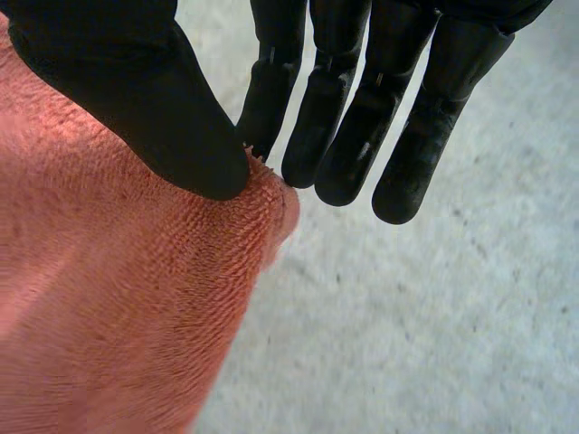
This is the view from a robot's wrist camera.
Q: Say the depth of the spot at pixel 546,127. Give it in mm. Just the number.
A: 744
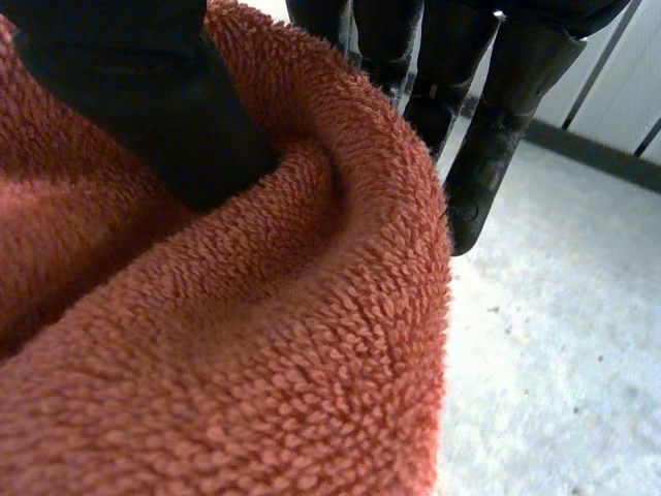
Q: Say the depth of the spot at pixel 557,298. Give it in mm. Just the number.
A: 829
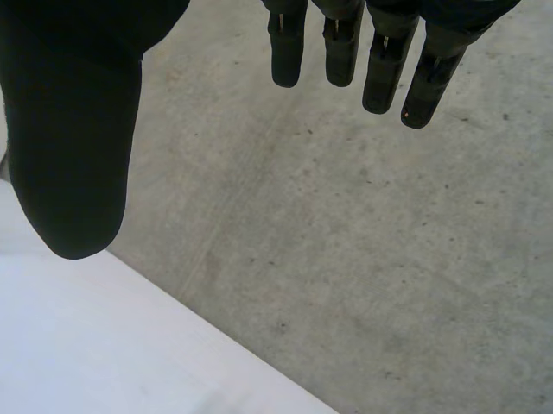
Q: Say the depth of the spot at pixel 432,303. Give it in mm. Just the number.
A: 586
